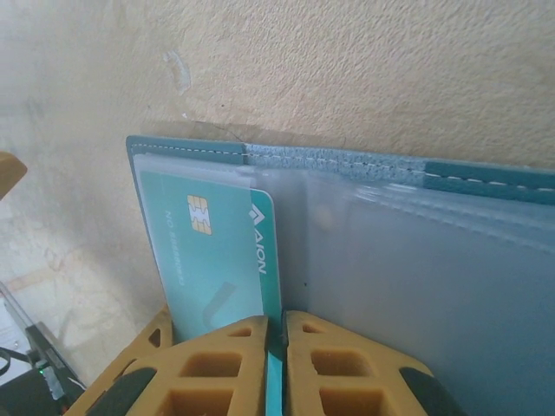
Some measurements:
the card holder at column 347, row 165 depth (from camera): 7.0 cm
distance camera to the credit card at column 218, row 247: 9.8 cm
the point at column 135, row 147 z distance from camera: 12.2 cm
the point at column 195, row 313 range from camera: 11.7 cm
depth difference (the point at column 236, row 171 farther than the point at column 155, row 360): 2.1 cm
